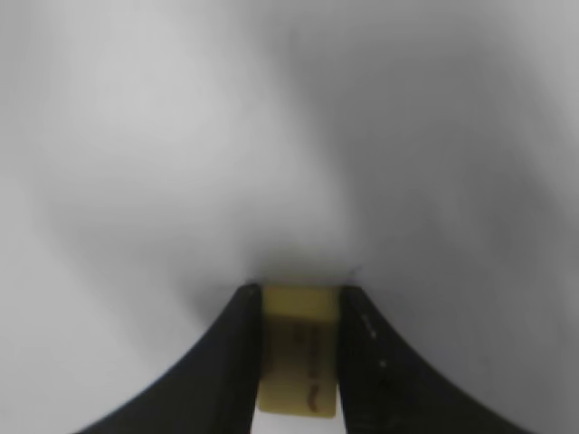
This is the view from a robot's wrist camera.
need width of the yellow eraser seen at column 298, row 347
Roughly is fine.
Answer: 18 mm.
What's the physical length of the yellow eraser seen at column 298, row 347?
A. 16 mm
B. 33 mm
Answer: B
